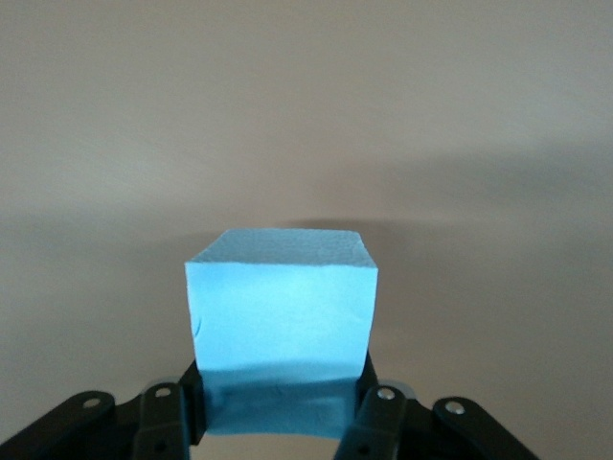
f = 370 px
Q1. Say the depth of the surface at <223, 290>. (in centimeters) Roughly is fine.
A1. 12 cm

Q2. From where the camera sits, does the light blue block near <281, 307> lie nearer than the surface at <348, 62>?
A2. yes

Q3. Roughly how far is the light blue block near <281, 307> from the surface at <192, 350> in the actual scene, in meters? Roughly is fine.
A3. 0.14 m

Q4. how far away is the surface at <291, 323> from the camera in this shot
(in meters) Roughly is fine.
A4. 0.12 m

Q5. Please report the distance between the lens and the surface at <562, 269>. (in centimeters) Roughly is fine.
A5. 21 cm

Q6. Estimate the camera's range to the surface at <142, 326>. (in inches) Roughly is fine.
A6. 9 in

